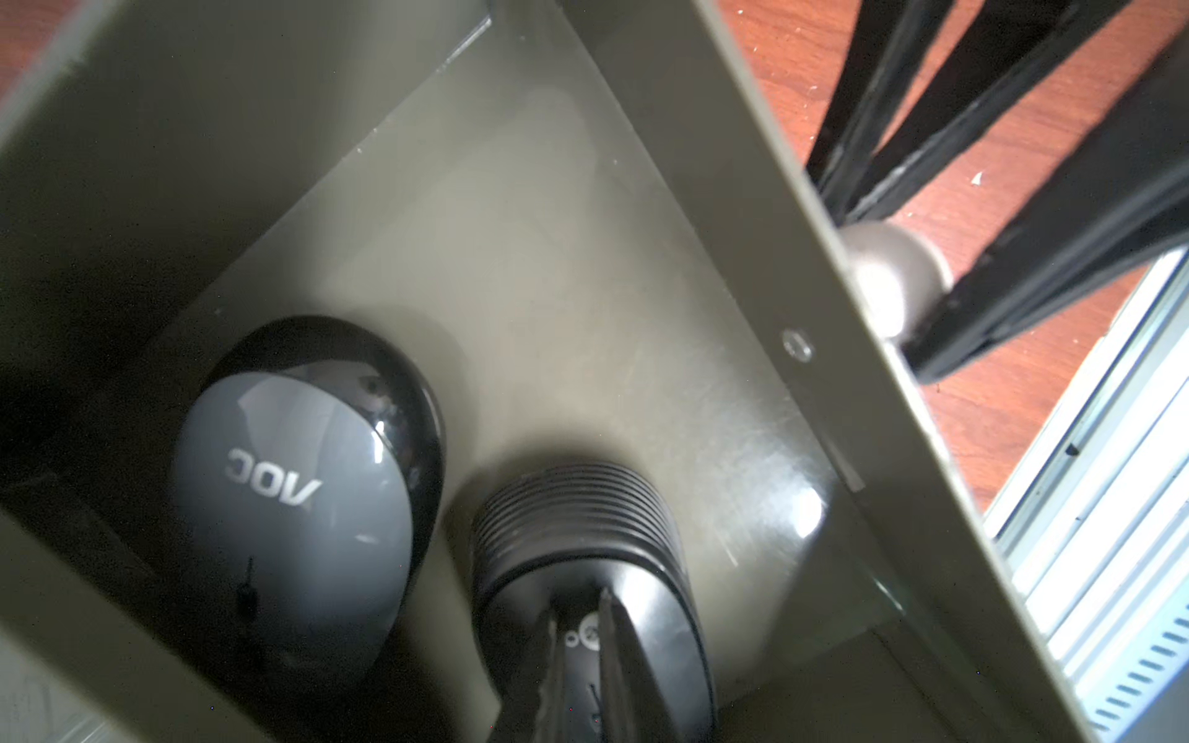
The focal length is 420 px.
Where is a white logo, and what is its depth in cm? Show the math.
Position in the image: (266, 478)
Edges: (230, 463), (310, 495)
Apparent size = √((310 − 230)² + (495 − 463)²) = 86 px
True size ≈ 1.9 cm
Distance = focal length × true size ÷ apparent size = 420 × 1.9 ÷ 86 = 9.3 cm
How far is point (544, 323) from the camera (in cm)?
11.6
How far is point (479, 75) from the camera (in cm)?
10.5
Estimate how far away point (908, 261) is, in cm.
7.0
